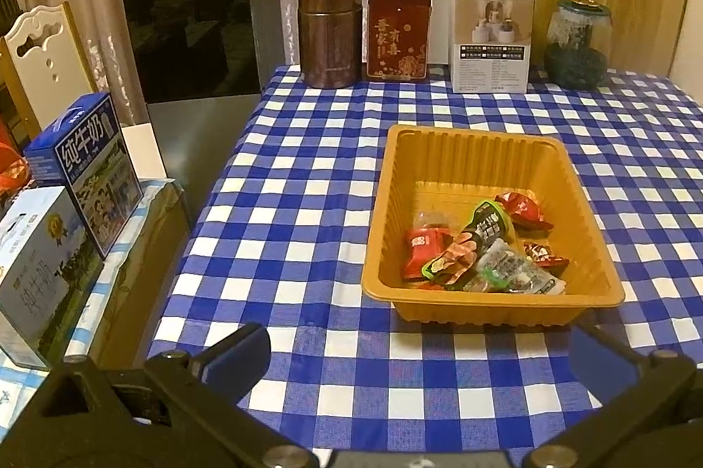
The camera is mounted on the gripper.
Where, right or left, would the white box at <492, 40> be in a left-right mirrored copy of the picture?
Answer:
left
Cropping away the half of the image without the orange tray at <601, 257>, which half would be kept, right or left?
Answer:
right
